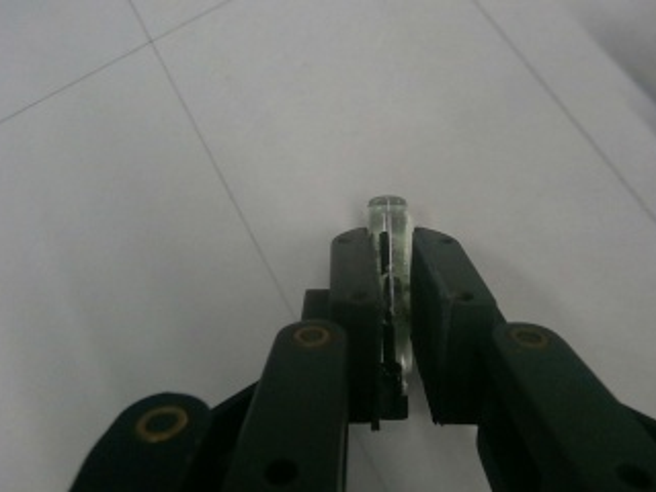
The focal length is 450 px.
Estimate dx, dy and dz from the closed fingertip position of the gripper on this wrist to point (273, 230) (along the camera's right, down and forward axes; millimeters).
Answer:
(-29, -11, 11)

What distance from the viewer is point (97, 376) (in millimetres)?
120

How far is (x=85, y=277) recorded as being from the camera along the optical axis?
127mm

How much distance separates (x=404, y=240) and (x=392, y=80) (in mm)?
61

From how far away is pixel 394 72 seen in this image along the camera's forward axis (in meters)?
0.13

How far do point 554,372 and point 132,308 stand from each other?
105 millimetres

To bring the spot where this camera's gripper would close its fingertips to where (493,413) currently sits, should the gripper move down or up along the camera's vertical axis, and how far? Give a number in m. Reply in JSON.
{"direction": "down", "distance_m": 0.020}

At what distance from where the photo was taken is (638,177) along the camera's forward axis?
11.2 centimetres

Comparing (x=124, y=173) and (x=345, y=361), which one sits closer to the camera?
(x=345, y=361)

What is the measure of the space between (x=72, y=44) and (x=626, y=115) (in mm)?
171

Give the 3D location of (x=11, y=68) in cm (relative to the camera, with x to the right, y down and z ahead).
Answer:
(-10.3, -5.8, 15.0)

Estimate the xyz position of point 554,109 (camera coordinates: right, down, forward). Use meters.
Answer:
(0.063, -0.038, 0.121)

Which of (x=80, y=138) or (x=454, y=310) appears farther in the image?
(x=80, y=138)

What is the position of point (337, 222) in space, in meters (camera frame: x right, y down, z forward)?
(0.003, -0.006, 0.121)

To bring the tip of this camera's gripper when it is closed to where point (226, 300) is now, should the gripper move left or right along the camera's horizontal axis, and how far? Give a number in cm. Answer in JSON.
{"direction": "left", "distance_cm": 4.1}

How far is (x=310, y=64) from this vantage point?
0.14 metres

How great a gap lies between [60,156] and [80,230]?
26 mm

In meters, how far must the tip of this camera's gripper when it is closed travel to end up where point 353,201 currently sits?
0.02

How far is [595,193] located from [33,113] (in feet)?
0.55

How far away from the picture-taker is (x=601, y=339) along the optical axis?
0.342 feet

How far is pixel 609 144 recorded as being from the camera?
11.6 cm

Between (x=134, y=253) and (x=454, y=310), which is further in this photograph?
(x=134, y=253)

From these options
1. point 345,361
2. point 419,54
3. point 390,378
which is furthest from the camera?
point 419,54

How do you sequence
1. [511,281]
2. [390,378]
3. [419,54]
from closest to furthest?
[390,378] < [511,281] < [419,54]

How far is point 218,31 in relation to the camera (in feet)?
0.47

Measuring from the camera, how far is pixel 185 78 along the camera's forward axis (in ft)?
0.46
